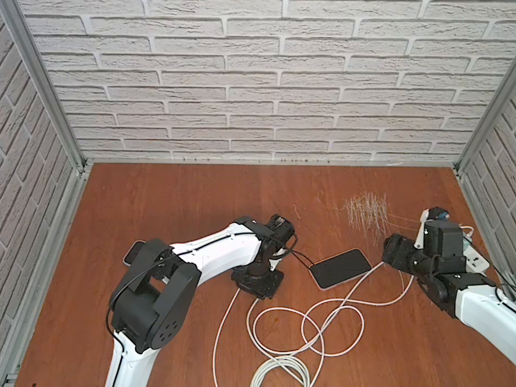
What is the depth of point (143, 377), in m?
0.612
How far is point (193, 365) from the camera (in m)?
0.856
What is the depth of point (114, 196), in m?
1.161
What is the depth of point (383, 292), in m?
0.966
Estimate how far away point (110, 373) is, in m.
0.606
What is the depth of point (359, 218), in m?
1.104
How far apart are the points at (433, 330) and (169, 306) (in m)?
0.648
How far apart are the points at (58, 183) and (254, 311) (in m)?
0.683
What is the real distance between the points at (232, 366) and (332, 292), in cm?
29.1
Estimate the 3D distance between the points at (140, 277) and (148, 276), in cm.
3.6
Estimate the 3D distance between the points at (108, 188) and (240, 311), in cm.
53.9
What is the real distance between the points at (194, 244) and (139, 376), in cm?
21.1
